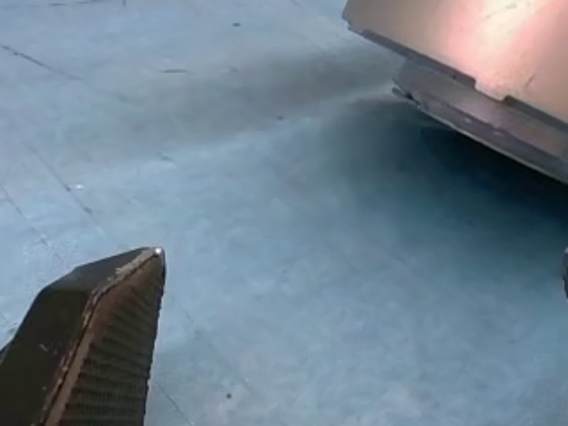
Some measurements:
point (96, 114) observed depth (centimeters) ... 18
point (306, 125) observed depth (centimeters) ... 19
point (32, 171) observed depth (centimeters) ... 16
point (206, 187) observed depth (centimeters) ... 16
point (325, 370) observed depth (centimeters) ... 12
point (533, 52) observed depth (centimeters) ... 12
